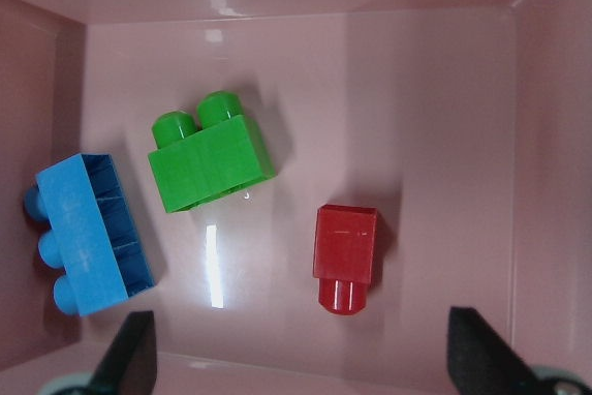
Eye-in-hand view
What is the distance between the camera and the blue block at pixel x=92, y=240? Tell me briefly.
Around 0.296 metres.
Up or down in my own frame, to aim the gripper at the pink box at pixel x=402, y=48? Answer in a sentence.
You'd move up.
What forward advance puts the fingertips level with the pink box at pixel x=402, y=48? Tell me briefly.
About 0.136 metres.
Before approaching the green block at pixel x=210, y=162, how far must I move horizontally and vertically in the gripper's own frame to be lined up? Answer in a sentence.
You'd move 0.043 metres left and 0.035 metres up.
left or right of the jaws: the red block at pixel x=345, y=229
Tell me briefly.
Easy: right.
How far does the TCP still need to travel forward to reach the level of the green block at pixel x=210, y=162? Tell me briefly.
Something like 0.121 metres.
